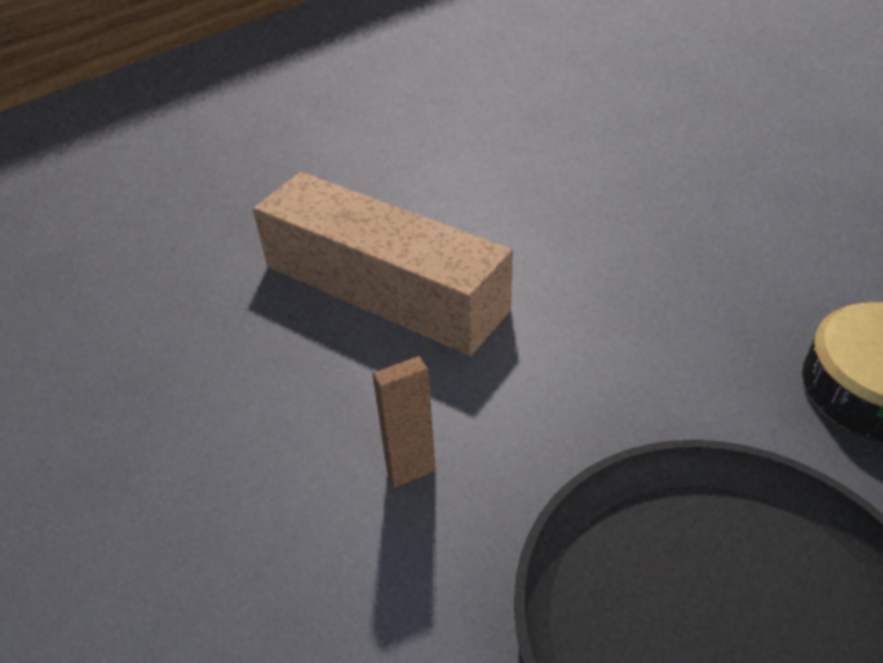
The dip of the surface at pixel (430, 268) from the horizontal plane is 0 deg.
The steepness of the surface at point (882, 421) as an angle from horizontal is 90 deg.
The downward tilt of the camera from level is 44 deg.
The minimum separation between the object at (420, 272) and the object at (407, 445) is 8.2cm.
